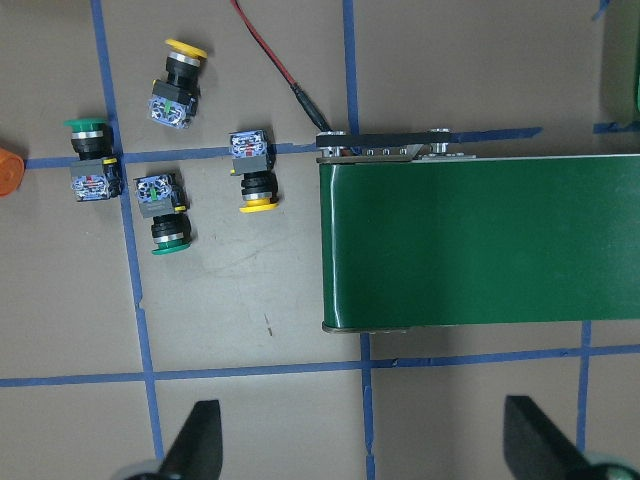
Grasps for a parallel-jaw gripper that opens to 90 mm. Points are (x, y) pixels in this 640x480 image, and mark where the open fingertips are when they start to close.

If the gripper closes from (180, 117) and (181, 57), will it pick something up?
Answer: No

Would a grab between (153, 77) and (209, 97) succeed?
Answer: Yes

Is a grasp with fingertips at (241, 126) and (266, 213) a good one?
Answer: Yes

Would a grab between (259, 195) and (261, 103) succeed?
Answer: No

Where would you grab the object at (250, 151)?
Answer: [[224, 174], [283, 166]]

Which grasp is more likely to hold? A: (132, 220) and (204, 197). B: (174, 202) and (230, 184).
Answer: A

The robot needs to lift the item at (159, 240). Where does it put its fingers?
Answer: [[140, 218], [196, 205]]

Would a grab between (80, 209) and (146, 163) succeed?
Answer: No

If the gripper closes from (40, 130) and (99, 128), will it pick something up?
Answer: No

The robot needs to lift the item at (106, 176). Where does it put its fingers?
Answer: [[70, 160], [129, 159]]

